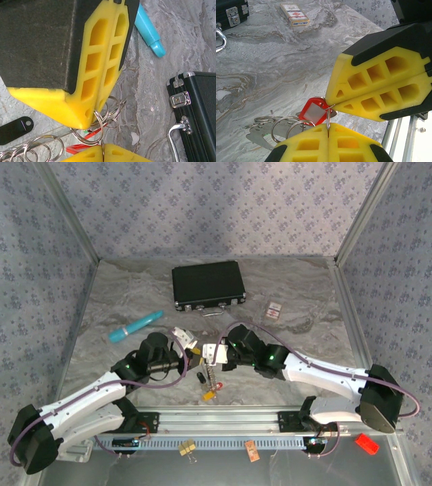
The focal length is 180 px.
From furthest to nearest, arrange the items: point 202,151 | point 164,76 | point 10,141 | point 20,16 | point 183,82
point 164,76 > point 183,82 > point 202,151 > point 10,141 > point 20,16

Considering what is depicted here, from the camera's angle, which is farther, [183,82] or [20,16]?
[183,82]

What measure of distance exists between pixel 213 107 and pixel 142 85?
0.14 m

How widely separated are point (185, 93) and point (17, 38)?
0.34 m

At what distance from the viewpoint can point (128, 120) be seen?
0.31 meters

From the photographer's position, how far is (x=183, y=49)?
0.49 m

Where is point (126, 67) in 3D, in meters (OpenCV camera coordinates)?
(0.036, -0.026, 0.352)

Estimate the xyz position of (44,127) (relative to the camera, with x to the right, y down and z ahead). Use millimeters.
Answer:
(-85, 63, 230)

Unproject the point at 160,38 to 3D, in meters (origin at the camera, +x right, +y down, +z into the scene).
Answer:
(0.134, -0.108, 0.454)

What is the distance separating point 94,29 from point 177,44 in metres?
0.46

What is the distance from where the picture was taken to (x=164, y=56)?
0.43 meters

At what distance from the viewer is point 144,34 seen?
39.5cm

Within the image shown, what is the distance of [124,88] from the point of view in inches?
12.97

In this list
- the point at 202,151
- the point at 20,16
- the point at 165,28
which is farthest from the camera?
the point at 165,28

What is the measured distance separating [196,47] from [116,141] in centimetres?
40.8

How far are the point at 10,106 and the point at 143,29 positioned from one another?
30.5 cm

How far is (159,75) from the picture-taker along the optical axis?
39.6cm

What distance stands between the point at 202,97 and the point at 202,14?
1.471 ft

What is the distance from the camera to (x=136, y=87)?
34.5 centimetres

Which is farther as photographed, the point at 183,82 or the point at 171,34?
the point at 171,34

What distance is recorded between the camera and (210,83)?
1.203ft

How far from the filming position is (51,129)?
23.4cm

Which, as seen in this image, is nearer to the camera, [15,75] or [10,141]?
[15,75]
